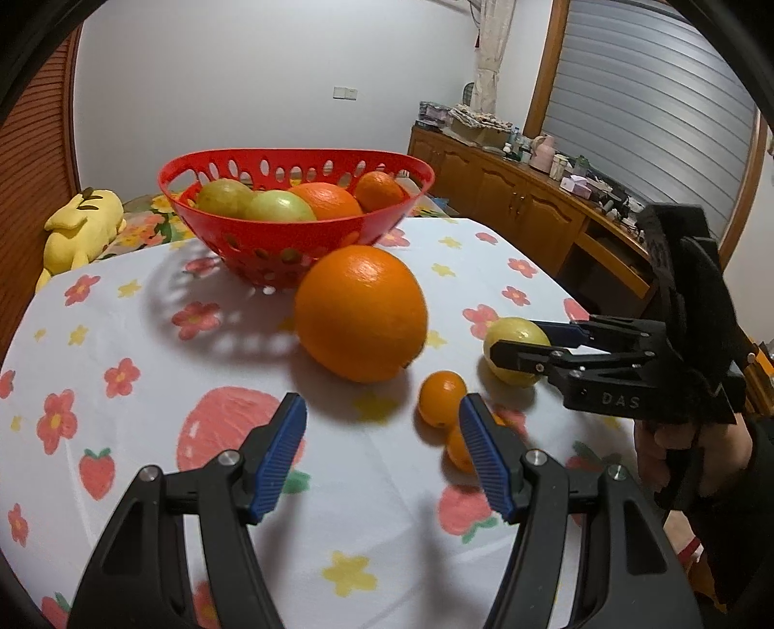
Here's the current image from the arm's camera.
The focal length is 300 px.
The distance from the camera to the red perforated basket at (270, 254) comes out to 183 mm.
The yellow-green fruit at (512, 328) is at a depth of 195 mm.
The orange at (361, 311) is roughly 76 mm across.
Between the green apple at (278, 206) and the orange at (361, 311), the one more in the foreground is the orange.
